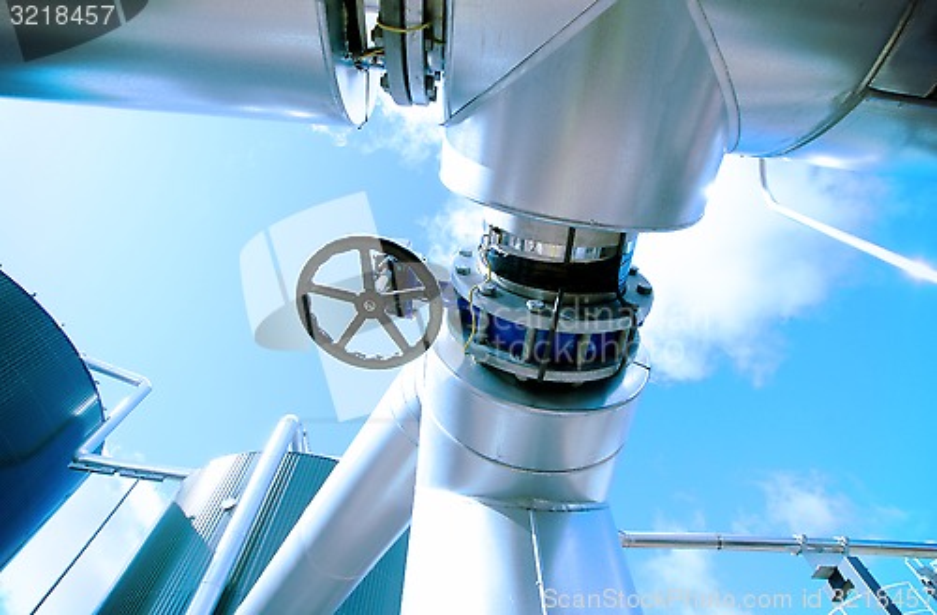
need width of the valve handwheel at (370, 302)
(Unit: centimeters)
roughly 30 centimetres
What's the camera depth reading for the valve handwheel at (370, 302) (centimeters)?
roughly 133 centimetres
